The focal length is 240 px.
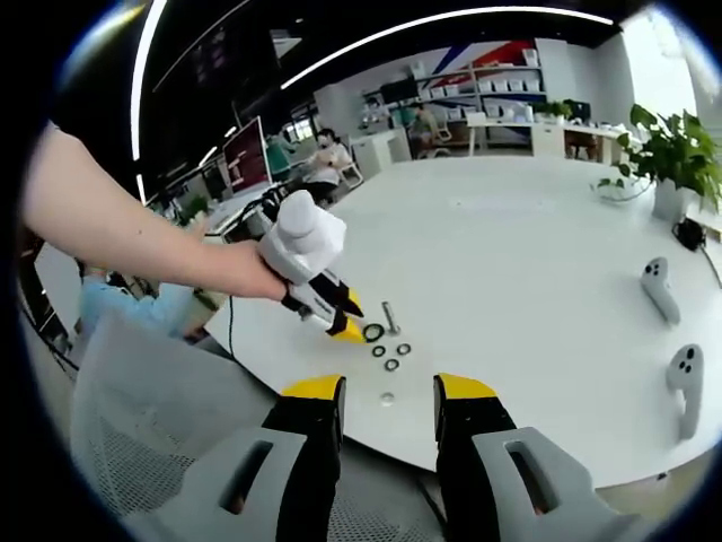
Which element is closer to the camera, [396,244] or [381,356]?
[381,356]

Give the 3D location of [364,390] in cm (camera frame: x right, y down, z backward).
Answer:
(-1.8, 14.7, -27.6)

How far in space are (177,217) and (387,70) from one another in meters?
5.365

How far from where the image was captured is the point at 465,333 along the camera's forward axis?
302mm

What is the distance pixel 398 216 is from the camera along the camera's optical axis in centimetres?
64.7

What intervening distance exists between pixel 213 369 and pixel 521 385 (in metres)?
0.458

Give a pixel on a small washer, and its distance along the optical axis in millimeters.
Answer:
(387, 398), 260 millimeters

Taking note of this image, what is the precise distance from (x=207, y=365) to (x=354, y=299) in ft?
0.940

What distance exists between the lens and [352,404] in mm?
262

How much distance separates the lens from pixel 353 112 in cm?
478.8

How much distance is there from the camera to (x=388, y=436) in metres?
0.219

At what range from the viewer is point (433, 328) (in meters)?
0.326

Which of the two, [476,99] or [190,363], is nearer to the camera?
[190,363]

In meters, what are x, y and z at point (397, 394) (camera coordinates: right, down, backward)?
(0.022, 0.145, -0.260)

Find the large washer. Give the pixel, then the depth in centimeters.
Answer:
(373,332), 35.0 centimeters

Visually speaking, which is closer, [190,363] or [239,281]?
[239,281]

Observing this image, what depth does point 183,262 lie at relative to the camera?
0.563 ft

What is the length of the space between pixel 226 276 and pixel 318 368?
189mm

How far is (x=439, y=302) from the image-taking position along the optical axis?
0.361 m
